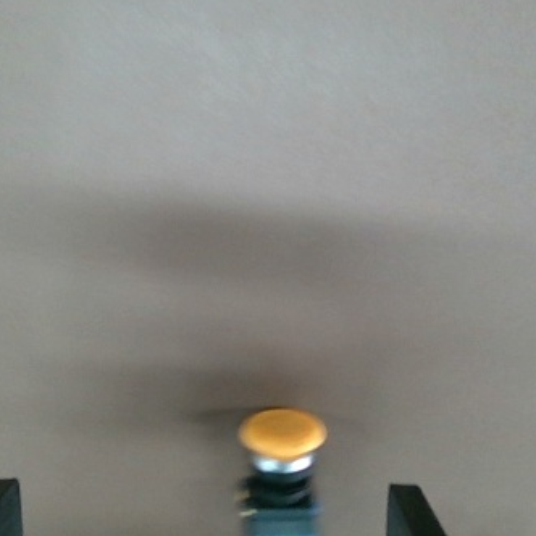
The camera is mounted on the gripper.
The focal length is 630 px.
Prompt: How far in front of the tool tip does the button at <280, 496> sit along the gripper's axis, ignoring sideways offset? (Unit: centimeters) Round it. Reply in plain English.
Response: In the gripper's forward direction, the gap from the tips to the button at <280, 496> measures 13 centimeters.

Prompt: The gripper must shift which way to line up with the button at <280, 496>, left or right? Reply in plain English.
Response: To bring the tool in line with the button at <280, 496>, nudge it right.

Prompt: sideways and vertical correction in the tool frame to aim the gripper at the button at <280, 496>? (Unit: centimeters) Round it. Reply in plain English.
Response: Aligning the claw with the button at <280, 496> in the gripper's frame takes 3 centimeters right and 6 centimeters down.

